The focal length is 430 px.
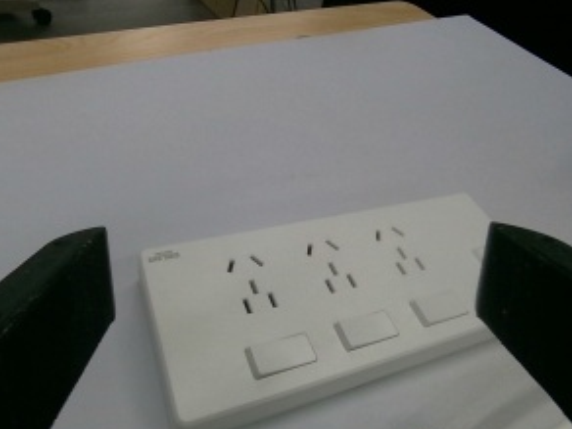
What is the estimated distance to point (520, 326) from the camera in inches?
3.51

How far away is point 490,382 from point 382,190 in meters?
0.139

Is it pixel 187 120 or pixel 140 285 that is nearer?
pixel 140 285

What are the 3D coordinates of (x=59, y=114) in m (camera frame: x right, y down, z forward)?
(-0.162, -0.072, 0.293)

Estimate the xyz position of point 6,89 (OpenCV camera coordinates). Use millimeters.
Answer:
(-208, -94, 300)

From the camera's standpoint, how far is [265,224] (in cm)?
26.5

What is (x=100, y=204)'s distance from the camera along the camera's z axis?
9.74 inches

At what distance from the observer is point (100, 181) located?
0.259 m

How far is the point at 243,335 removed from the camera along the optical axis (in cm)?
18.6

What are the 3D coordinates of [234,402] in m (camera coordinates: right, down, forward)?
(-0.021, 0.075, 0.166)

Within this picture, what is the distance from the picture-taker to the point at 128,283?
8.52 inches

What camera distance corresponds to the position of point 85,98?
311 millimetres

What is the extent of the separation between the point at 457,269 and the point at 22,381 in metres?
0.223

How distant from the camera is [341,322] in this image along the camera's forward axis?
198 mm

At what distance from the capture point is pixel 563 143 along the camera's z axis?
1.353 feet

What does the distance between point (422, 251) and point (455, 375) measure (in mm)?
66

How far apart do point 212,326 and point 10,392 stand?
128 millimetres

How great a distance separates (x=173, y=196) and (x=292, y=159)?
9.5 cm

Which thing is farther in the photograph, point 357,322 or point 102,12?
point 102,12

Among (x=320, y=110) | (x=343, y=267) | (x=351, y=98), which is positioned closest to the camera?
(x=343, y=267)

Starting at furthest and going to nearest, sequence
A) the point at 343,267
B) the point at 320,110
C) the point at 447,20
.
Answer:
the point at 447,20 > the point at 320,110 > the point at 343,267

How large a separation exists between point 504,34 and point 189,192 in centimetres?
67.7

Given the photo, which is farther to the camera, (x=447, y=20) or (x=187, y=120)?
(x=447, y=20)
